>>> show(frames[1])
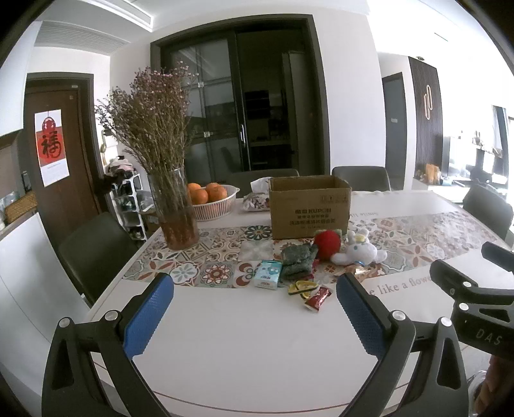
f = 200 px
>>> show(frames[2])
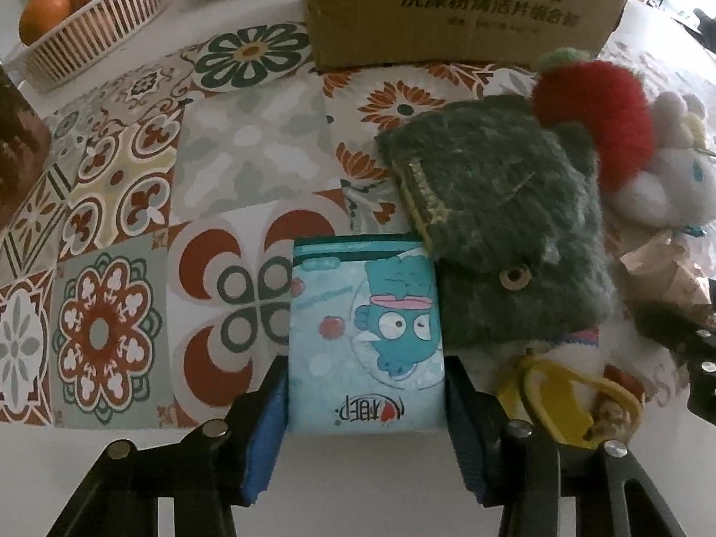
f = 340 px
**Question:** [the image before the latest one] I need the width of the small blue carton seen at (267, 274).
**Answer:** 2.1 in

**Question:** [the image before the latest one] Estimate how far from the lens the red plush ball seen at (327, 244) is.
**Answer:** 17.3 in or so.

